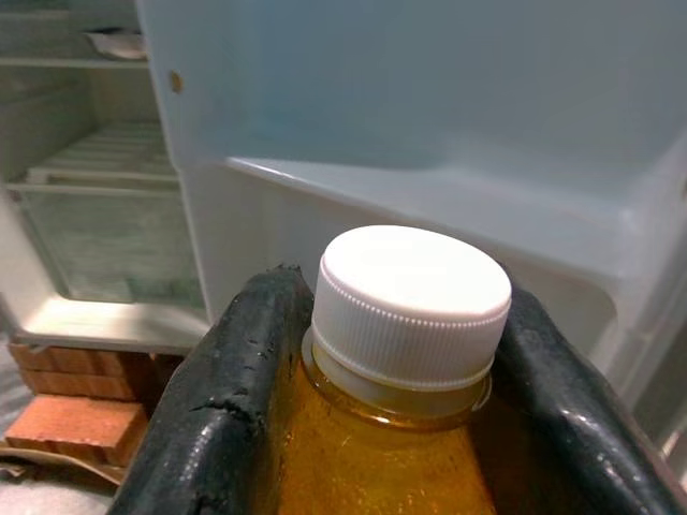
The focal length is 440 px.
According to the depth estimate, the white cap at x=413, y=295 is 0.060 m from the camera.
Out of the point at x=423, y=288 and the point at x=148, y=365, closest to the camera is the point at x=423, y=288.
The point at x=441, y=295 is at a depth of 0.061 m.
